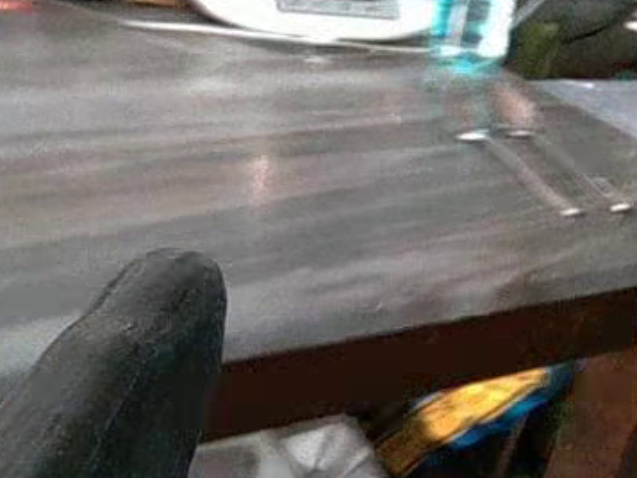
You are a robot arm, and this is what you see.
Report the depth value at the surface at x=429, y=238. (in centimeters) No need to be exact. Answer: It's roughly 36cm from the lens.
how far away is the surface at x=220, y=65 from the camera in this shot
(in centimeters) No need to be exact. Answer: 60cm from the camera.
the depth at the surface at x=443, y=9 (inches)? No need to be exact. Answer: Roughly 26in.
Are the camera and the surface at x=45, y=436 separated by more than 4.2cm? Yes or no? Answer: Yes.
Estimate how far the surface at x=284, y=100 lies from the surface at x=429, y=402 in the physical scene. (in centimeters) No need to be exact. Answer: 50cm or so.
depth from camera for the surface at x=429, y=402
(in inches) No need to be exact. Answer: It's 35in away.
